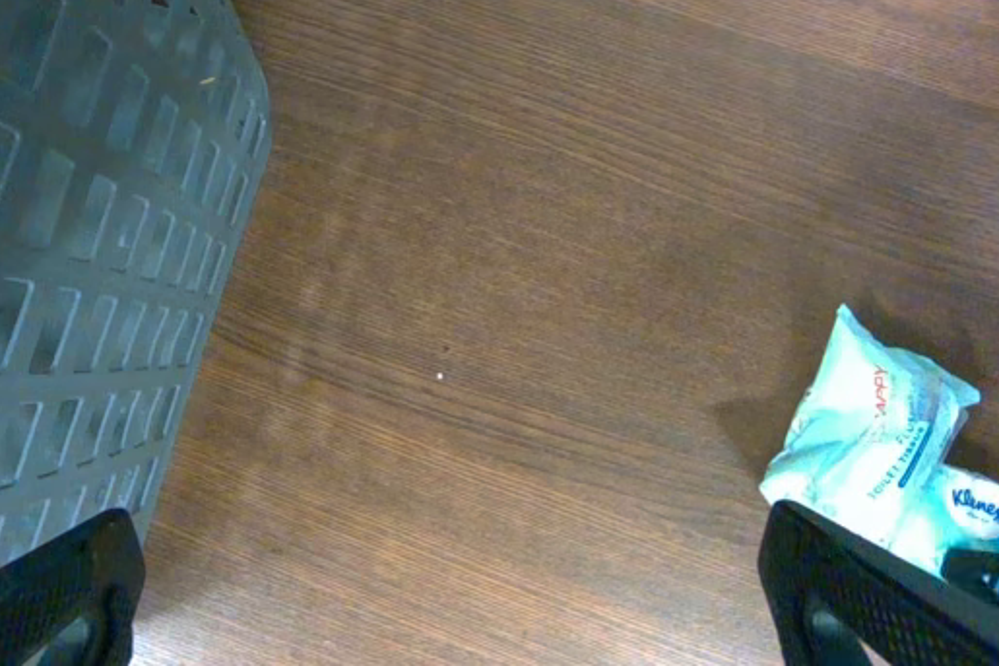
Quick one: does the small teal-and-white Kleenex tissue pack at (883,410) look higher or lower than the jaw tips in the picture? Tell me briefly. The small teal-and-white Kleenex tissue pack at (883,410) is higher in the picture.
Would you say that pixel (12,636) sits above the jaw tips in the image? No.
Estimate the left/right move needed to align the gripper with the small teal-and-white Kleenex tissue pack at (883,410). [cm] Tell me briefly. Best guess: 20.8 cm right.
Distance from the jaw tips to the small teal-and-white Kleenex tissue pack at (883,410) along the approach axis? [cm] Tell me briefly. 18.3 cm ahead.
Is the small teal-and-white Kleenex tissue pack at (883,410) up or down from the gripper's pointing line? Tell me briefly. It's down in the gripper's frame.
